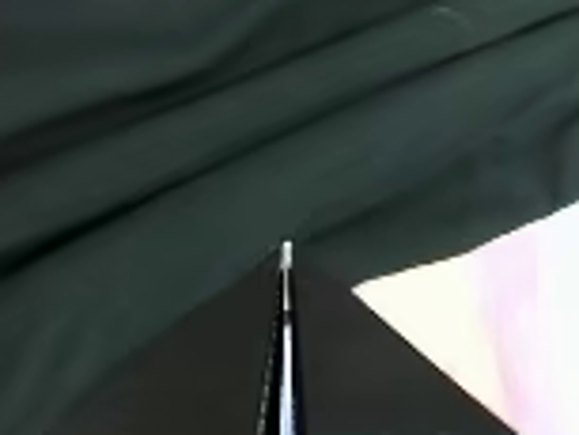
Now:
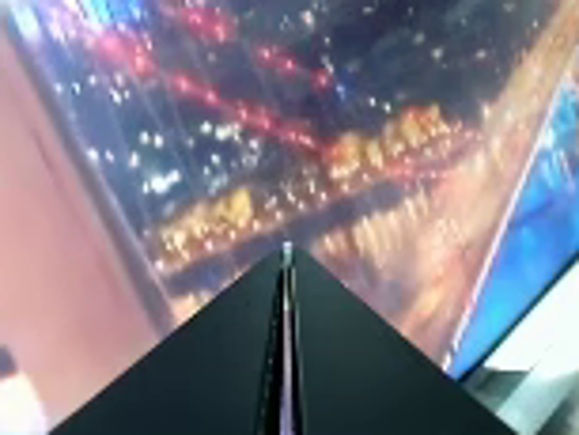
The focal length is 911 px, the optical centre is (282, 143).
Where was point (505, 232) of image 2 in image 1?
out of view
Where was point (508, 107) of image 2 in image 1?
out of view
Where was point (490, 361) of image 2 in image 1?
out of view
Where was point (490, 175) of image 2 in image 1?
out of view
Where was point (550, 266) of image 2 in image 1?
out of view
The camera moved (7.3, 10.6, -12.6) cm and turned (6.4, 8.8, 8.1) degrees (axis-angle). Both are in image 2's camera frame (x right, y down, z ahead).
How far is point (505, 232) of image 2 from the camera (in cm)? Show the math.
In image 1: out of view, so can't triangulate
Depth ≈ 80.5 cm
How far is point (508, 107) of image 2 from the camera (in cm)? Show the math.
In image 1: out of view, so can't triangulate
Depth ≈ 83.4 cm
